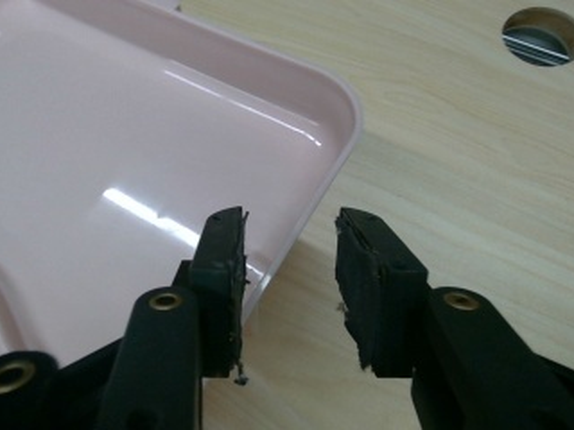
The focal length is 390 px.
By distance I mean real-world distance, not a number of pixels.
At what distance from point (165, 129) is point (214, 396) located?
0.138 metres

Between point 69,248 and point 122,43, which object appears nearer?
point 69,248

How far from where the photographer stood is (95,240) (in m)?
0.137

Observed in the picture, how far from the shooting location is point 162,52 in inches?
6.65

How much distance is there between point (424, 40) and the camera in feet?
0.894

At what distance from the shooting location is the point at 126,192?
0.146 m

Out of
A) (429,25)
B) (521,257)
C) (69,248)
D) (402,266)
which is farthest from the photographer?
(429,25)

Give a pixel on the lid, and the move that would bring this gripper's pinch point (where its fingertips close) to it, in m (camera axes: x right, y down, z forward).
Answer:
(60, 162), offset (-0.092, -0.028, 0.038)

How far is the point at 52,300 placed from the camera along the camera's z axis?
0.127 m

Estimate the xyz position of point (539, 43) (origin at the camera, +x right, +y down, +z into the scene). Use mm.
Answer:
(169, -116, 274)

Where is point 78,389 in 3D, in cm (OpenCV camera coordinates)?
(-3.3, 2.8, 5.9)

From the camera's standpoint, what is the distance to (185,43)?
16.1 centimetres

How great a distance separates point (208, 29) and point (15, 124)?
0.092m

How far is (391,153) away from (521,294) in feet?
0.341

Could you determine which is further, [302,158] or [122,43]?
[122,43]

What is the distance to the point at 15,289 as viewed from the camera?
0.128 metres

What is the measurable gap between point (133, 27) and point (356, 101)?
105mm

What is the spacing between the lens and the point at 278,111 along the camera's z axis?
0.521 ft
